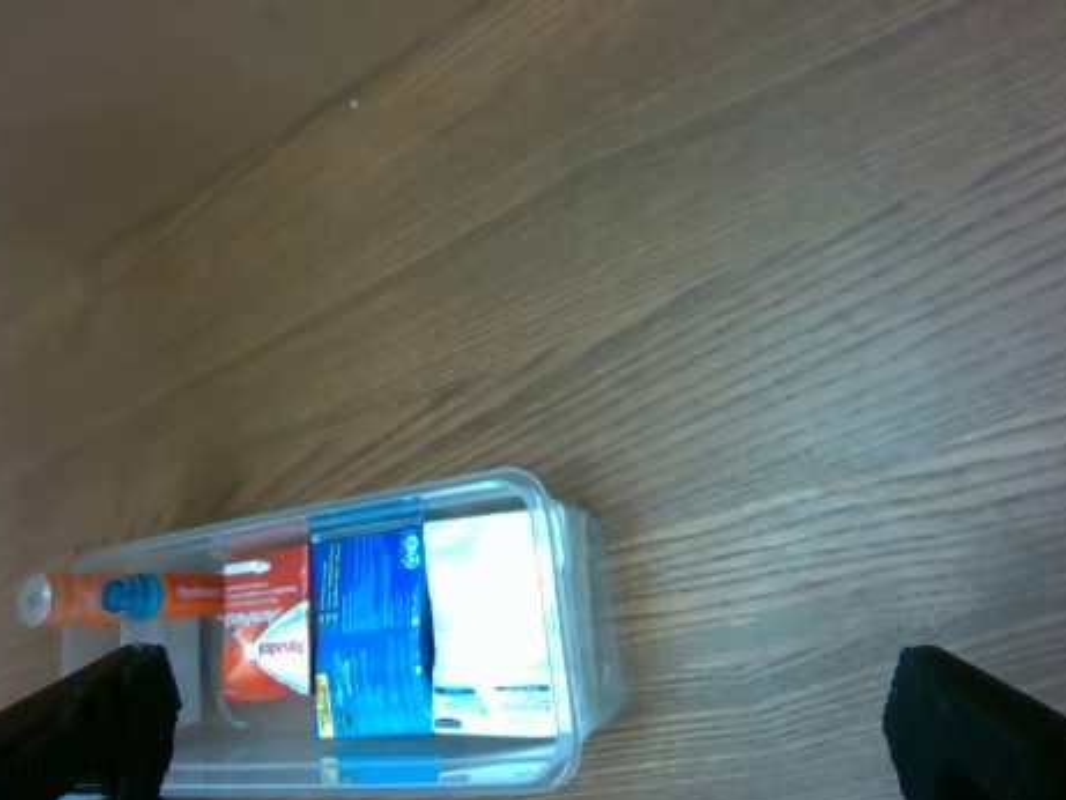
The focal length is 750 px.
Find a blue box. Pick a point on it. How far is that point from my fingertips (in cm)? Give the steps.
Where the fingertips would meet: at (519, 688), depth ~ 9.5 cm
Blue box: at (371, 597), depth ~ 41.9 cm
Ahead = object depth - fingertip depth = 41.9 - 9.5 = 32.4 cm
Right of the fingertips ~ -8.3 cm
Down from the fingertips ~ 6.8 cm
Straight-line distance = sqrt(ahead**2 + right**2 + down**2) = sqrt(32.4**2 + (-8.3)**2 + 6.8**2) = 34.1 cm
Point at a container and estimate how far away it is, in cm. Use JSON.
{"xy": [253, 752], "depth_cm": 44.0}
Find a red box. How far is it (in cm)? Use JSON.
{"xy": [267, 576], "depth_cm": 46.5}
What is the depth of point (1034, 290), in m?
0.333
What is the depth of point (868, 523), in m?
0.348
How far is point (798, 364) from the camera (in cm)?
37.5
